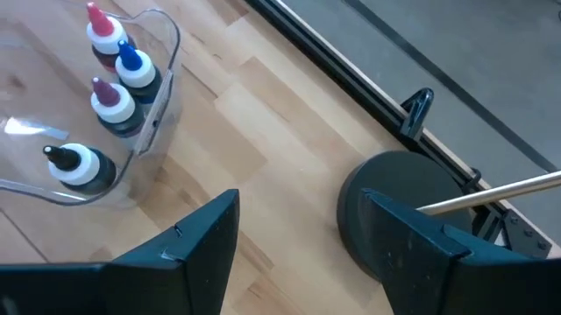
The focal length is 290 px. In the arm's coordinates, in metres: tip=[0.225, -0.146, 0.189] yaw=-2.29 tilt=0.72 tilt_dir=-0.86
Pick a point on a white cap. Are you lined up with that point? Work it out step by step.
White cap: pixel (79, 176)
Going straight down, the gripper lands at: (265, 240)
Gap right in the picture ~ -0.137 m
Gap up in the picture ~ 0.033 m
Picture right, in the arm's axes = (cos(yaw), sin(yaw)) = (cos(-2.29), sin(-2.29)) = (-0.659, -0.752)
Picture up, in the arm's axes = (-sin(yaw), cos(yaw)) = (0.752, -0.659)
Move = gap right * picture right + gap up * picture up = -0.137 * (-0.659, -0.752) + 0.033 * (0.752, -0.659) = (0.115, 0.081) m
Goal = tip + move = (0.225, -0.146) + (0.115, 0.081) = (0.340, -0.065) m
Distance to move = sqrt(0.115**2 + 0.081**2) = 0.141 m
Lined up (within 0.02 m)? 0.141 >= 0.02, so no
